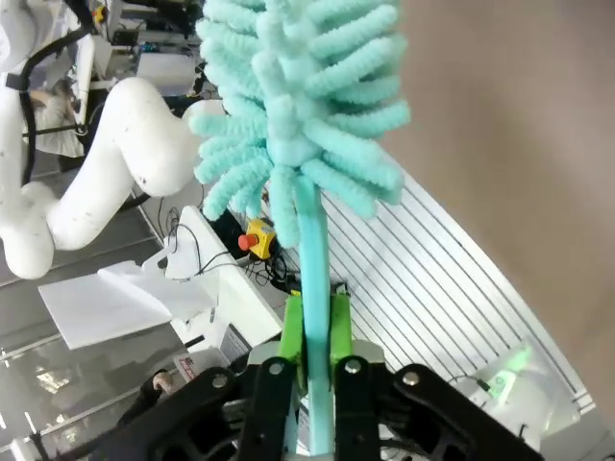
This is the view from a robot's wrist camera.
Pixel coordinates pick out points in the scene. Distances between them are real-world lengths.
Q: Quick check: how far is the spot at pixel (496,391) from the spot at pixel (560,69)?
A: roughly 566 mm
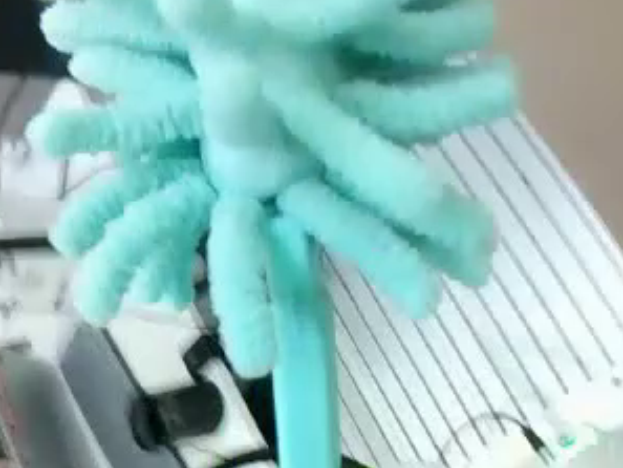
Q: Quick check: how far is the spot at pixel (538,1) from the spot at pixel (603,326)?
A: roughly 334 mm
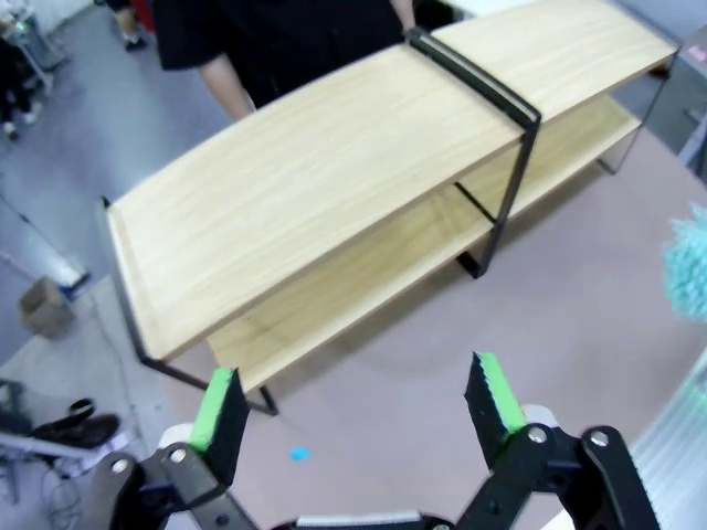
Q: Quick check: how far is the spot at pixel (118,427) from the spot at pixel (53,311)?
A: roughly 700 mm
